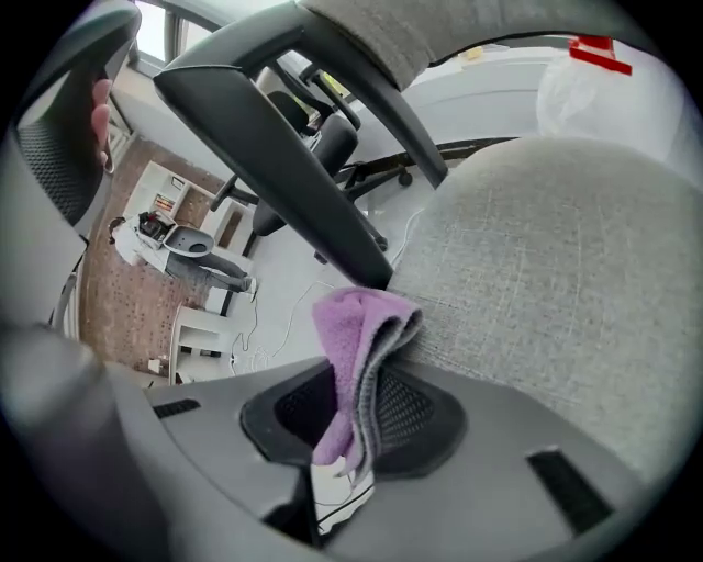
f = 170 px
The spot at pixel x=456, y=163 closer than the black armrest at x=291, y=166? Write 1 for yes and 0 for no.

0

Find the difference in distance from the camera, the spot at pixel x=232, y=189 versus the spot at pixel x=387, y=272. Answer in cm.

43.6

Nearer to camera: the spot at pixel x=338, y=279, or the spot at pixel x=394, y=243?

spot at pixel x=394, y=243

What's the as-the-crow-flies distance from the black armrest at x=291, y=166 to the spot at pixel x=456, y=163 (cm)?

92.8

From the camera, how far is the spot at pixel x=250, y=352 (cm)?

123.9

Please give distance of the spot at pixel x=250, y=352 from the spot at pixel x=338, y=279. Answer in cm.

111.0

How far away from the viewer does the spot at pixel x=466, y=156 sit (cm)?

60.2

